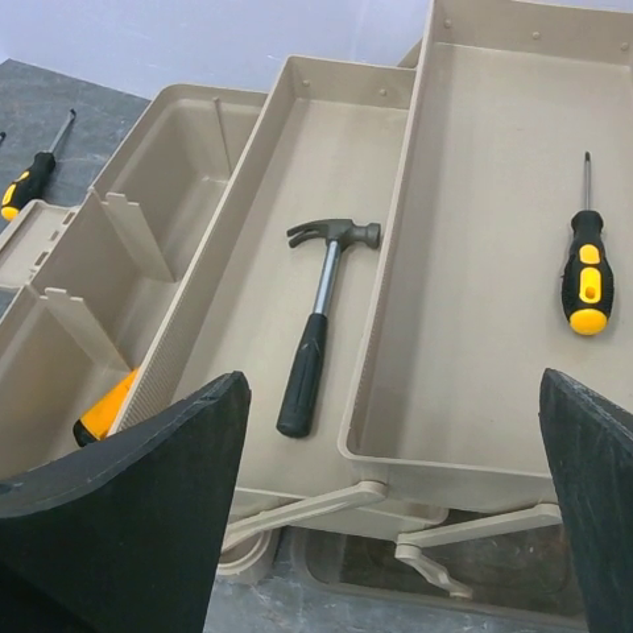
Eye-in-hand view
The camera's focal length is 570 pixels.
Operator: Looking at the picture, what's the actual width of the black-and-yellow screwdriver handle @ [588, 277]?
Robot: 2.3 cm
